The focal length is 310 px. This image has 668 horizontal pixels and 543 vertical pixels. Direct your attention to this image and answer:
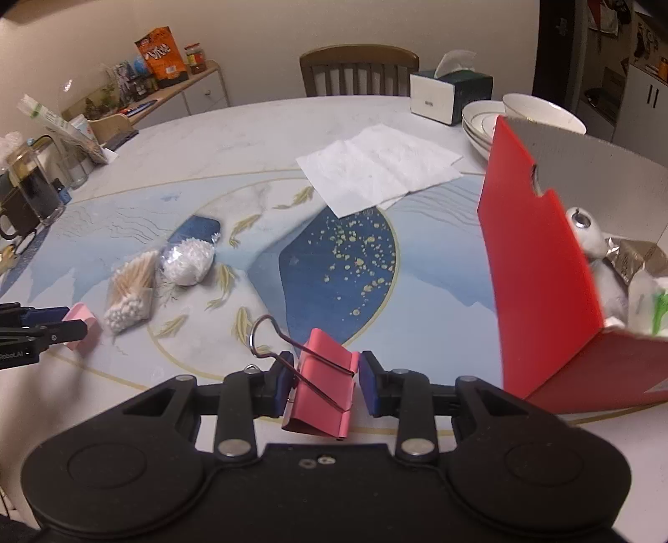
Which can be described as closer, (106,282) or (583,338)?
(583,338)

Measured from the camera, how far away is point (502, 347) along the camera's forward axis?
0.194 metres

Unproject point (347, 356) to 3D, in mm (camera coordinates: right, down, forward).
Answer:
(10, 35, 153)

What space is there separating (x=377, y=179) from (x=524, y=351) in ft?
0.809

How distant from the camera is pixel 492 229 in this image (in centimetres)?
23.8

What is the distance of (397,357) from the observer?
20.5cm

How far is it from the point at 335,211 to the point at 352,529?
29.5cm

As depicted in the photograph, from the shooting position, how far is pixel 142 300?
0.784 feet

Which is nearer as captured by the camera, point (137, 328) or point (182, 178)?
point (137, 328)

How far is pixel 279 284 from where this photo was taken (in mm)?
257

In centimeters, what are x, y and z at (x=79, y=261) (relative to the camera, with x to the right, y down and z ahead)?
(-34.2, -3.3, 32.5)

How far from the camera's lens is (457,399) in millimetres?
84

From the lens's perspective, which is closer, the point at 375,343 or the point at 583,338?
the point at 583,338

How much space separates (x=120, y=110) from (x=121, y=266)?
3.142 ft

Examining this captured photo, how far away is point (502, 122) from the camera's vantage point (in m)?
0.197

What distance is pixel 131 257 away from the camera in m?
0.309

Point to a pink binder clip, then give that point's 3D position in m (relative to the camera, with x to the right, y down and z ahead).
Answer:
(322, 386), at (-0.003, 0.046, 0.135)

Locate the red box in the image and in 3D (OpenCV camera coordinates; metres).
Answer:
(539, 284), at (0.119, 0.000, 0.146)

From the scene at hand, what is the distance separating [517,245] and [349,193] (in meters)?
0.190
